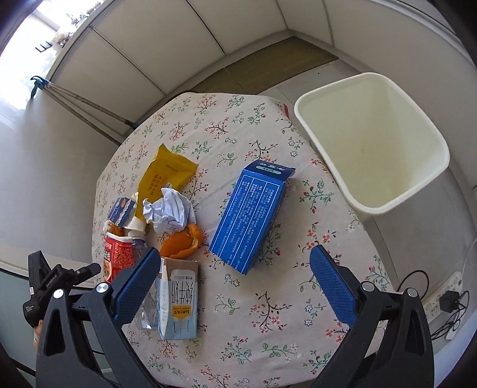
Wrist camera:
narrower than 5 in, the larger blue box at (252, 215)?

Yes.

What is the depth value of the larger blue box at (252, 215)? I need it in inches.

8 in.

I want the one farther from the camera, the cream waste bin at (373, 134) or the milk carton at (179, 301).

The cream waste bin.

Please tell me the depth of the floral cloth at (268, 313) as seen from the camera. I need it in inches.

8 in.

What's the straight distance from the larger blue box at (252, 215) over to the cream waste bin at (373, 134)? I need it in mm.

395 mm.

